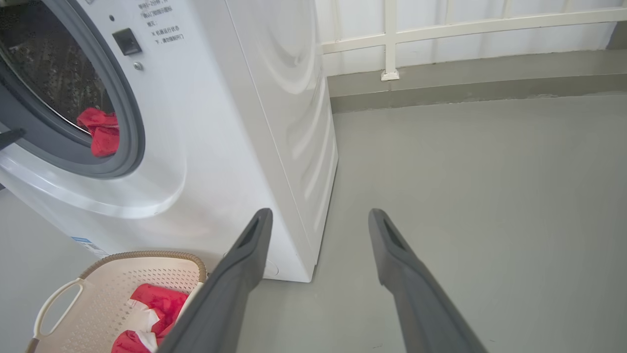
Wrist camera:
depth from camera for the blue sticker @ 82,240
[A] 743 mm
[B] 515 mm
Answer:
B
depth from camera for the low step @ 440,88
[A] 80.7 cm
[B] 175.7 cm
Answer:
A
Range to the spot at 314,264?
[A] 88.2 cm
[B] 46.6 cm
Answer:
B
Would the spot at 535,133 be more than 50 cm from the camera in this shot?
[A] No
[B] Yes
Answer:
B
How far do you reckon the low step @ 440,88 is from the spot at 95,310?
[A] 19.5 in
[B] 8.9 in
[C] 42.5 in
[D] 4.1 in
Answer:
C
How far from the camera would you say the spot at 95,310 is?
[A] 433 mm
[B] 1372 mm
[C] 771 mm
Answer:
A
